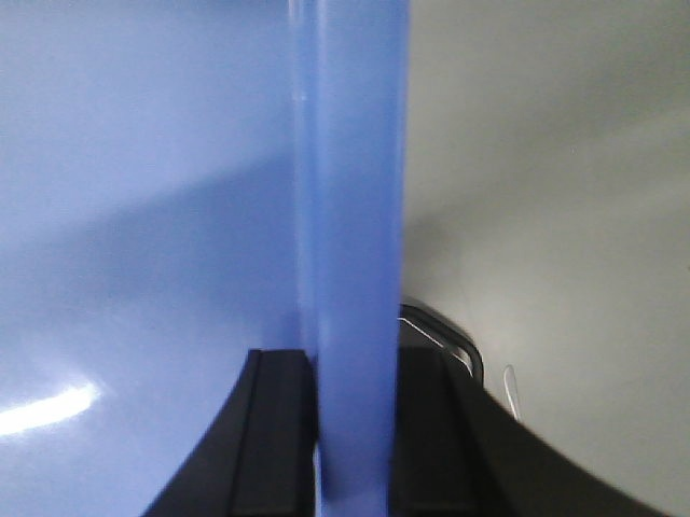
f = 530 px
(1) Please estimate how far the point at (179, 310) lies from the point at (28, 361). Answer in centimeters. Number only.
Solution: 4.2
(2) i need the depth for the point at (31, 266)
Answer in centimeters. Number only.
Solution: 13.0
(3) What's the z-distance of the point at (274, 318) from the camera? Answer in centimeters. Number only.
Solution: 14.9
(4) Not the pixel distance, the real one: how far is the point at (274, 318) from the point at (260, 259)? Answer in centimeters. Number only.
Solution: 2.0
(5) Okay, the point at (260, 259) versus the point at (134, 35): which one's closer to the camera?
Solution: point at (134, 35)
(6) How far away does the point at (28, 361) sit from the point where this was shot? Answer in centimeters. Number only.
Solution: 14.0
